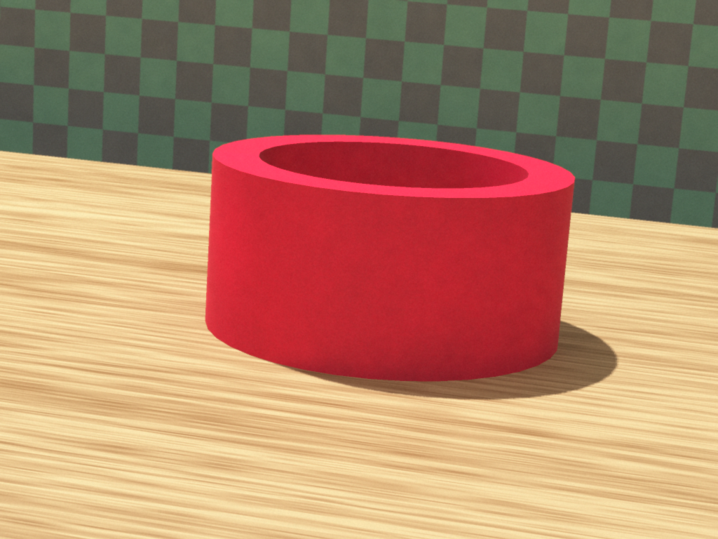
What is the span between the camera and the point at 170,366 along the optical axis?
0.39 meters

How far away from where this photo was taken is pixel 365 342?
38.6cm

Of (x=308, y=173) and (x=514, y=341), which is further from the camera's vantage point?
(x=308, y=173)

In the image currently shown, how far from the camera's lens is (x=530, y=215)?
392 mm

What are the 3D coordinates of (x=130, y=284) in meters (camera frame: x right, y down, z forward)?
(-0.070, 0.005, 0.466)

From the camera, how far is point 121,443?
33.0 cm

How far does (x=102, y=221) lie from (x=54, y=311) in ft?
0.42

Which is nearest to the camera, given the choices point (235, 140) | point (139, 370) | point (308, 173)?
point (139, 370)

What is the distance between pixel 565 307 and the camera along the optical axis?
1.558ft

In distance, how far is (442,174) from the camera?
46.2cm

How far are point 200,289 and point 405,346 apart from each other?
0.333ft

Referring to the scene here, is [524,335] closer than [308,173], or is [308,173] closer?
[524,335]

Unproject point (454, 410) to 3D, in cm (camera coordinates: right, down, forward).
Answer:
(2.3, 3.4, 36.8)

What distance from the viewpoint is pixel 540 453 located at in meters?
0.34

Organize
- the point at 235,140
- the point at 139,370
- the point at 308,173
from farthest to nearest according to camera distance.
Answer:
the point at 235,140, the point at 308,173, the point at 139,370

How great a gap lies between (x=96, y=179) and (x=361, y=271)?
0.28 metres

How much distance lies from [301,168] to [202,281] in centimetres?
5.2

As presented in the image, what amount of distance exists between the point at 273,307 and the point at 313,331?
0.01m

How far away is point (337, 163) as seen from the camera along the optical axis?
46.1 centimetres

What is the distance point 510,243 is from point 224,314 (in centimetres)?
8.0

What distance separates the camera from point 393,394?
14.84 inches

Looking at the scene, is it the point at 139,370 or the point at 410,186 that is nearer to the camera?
the point at 139,370

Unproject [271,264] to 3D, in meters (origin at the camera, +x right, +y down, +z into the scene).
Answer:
(-0.023, -0.001, 0.392)
